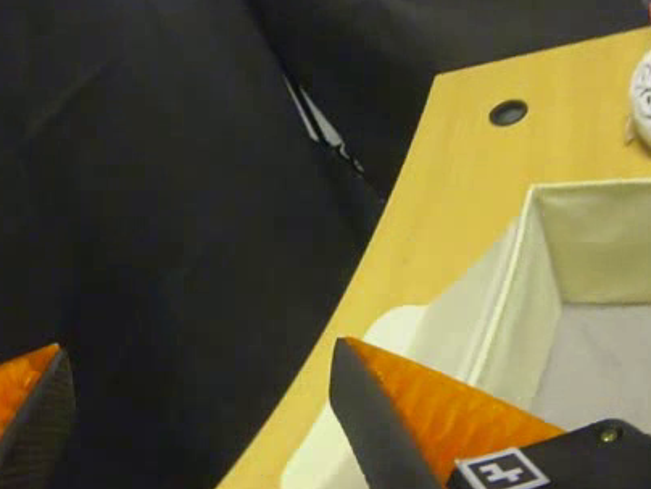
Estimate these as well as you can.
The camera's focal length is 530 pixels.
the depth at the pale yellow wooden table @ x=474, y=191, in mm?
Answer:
Close to 658mm.
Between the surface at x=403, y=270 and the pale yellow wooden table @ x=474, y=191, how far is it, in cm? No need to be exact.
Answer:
Best guess: 15cm.
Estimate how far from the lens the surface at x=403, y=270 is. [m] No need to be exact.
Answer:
Around 0.64m.
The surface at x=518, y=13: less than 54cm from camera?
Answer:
Nope
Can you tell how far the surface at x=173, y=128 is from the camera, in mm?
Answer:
About 808mm.
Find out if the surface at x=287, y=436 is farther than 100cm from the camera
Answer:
Nope
